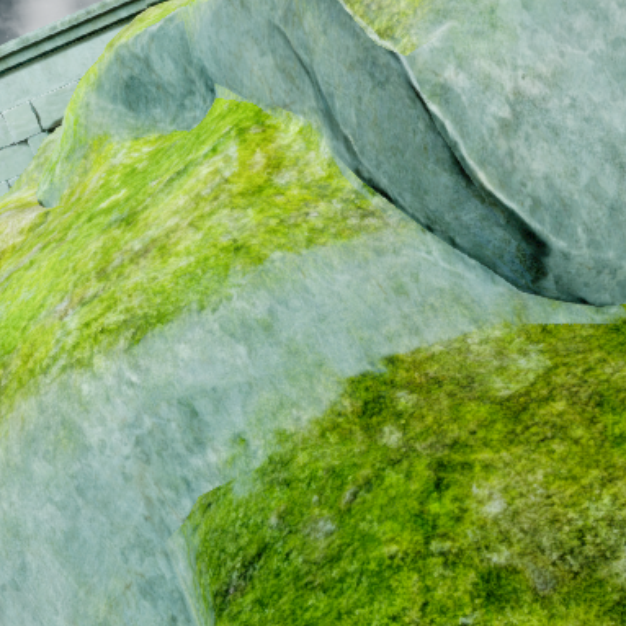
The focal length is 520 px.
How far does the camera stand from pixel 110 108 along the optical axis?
17.1ft

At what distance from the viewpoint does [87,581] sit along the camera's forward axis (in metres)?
2.29

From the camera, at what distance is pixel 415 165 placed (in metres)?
2.32

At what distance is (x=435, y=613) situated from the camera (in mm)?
1515

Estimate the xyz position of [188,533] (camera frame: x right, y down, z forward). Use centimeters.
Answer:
(-54, 95, 216)

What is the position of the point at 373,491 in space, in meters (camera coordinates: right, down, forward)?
(0.21, 0.64, 1.86)

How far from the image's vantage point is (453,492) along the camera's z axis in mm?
1763

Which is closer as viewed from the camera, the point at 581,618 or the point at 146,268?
the point at 581,618

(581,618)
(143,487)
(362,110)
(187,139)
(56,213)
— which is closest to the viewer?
(581,618)

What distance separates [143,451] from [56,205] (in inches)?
154

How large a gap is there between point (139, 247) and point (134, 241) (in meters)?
0.14

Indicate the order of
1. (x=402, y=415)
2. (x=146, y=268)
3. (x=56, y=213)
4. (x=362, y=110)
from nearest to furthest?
(x=402, y=415) < (x=362, y=110) < (x=146, y=268) < (x=56, y=213)

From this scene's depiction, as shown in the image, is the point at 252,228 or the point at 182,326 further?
the point at 252,228

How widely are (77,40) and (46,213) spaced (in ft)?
13.6

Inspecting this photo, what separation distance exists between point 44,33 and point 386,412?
806 centimetres

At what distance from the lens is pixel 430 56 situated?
208 cm

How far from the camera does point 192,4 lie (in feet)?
13.0

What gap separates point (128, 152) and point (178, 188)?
1999 millimetres

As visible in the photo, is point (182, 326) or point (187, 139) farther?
point (187, 139)

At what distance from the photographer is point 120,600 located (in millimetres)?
2314

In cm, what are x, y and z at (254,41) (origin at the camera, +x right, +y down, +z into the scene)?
(-39, -170, 336)

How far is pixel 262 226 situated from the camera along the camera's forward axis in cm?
257

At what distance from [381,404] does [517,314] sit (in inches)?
28.9
